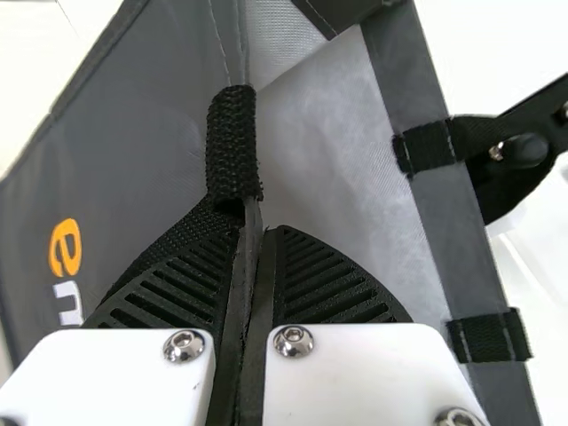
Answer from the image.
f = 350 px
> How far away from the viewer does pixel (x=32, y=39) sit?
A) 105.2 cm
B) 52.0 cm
B
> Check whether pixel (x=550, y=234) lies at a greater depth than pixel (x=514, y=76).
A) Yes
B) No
A
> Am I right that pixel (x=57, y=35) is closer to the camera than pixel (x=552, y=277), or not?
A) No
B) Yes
A
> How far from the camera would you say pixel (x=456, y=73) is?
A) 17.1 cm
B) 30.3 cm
B
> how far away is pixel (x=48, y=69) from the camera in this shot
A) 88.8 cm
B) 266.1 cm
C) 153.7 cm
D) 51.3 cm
D
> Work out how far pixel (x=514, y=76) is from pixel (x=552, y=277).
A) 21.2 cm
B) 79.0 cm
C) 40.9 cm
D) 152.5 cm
A
